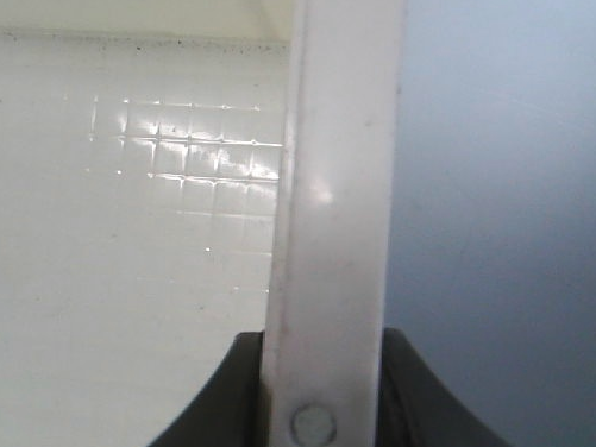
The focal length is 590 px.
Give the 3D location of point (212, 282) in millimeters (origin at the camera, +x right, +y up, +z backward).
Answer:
(-43, -30, -300)

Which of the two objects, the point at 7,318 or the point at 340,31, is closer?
the point at 340,31

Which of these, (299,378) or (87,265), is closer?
(299,378)

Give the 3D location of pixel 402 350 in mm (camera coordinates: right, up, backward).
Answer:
(19, -22, -103)

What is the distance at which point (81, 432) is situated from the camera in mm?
306

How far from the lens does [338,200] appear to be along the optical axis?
0.088 metres

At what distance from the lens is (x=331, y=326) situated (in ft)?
0.282

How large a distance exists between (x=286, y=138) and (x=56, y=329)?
0.263m

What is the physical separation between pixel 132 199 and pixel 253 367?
228mm

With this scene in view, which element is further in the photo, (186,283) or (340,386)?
(186,283)

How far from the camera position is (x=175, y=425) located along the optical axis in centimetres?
8.3

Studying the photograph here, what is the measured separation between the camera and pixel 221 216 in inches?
11.90

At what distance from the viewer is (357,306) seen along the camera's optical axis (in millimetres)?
86

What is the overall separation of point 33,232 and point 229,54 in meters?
0.140

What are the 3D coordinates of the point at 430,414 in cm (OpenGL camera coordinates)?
(1.9, -2.7, -8.3)

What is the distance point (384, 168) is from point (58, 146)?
0.268 meters

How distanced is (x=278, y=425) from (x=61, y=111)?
27.7cm

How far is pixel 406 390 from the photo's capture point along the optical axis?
8.9 cm

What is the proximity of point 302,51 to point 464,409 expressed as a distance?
5.9cm

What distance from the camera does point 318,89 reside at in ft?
0.295

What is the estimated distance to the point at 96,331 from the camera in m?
0.308
